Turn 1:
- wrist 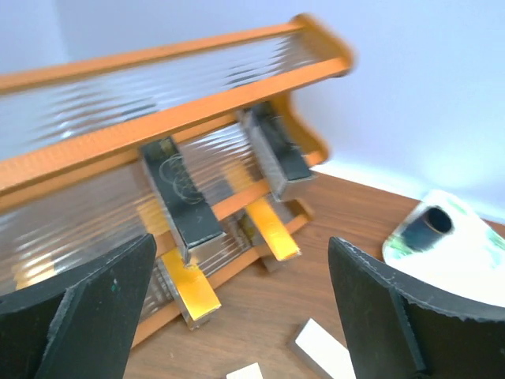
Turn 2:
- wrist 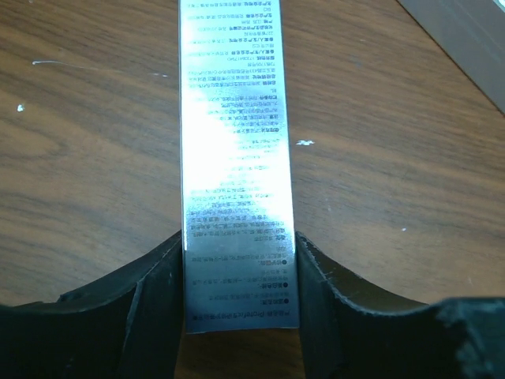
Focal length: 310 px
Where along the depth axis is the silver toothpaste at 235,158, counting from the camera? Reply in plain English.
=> Roughly 12 cm from the viewpoint.
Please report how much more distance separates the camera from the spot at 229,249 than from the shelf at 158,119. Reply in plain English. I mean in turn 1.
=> The gap is 26 cm.
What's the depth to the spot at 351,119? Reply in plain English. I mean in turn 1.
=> About 61 cm.
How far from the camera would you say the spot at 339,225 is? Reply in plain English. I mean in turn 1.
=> 61 cm.
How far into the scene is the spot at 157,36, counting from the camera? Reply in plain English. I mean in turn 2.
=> Roughly 17 cm.
